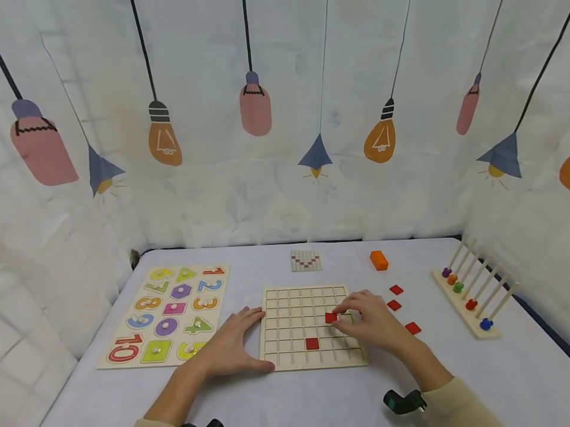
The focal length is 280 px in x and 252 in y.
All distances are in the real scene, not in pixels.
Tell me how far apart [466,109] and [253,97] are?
1.718 ft

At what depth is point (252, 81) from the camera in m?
0.620

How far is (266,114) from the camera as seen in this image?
66.5 cm

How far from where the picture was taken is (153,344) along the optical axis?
597mm

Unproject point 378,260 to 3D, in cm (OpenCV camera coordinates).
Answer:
(26.5, 15.0, 77.5)

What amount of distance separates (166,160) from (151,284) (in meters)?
0.367

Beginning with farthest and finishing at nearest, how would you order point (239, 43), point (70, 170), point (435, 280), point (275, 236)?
point (275, 236) > point (435, 280) > point (239, 43) > point (70, 170)

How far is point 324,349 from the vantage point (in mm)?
584

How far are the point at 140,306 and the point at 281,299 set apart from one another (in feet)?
1.124

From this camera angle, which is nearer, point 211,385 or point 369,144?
point 211,385

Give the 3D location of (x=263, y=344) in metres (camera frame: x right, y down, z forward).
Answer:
(-0.045, 0.314, 0.591)

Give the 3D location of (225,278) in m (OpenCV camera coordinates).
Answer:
(-0.163, 0.200, 0.763)

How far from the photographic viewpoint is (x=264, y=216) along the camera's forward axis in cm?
85.1

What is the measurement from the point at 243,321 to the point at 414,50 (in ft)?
2.424

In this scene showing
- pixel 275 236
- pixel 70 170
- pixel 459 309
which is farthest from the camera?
pixel 275 236

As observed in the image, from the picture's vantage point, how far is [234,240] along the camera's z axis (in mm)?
884

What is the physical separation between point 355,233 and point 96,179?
2.380ft

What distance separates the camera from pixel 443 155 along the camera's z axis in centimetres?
73.4

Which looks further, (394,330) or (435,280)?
(435,280)

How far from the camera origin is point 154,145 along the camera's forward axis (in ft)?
2.278

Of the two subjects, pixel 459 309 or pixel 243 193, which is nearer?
pixel 459 309

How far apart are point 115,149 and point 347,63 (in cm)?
58.1

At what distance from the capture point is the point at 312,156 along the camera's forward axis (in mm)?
714
